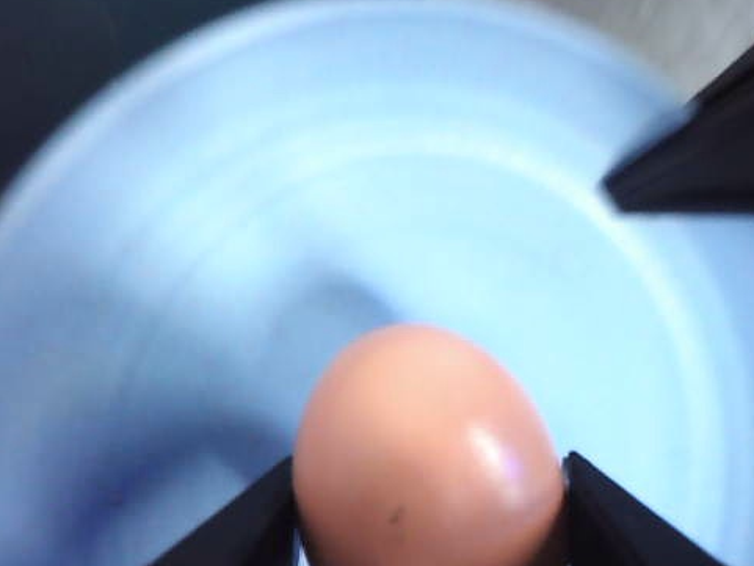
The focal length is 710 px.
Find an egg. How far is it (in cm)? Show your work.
Pixel: (428, 474)
Endpoints: (297, 504), (563, 497)
Span in pixels = √((563 - 297)² + (504 - 497)²) = 266 px
Physical span ≈ 4.2 cm
Depth = focal length × physical span / span in pixels = 710 × 4.2 / 266 = 11.2 cm
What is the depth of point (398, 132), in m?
0.18
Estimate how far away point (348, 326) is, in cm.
19.2
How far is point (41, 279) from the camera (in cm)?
15.4
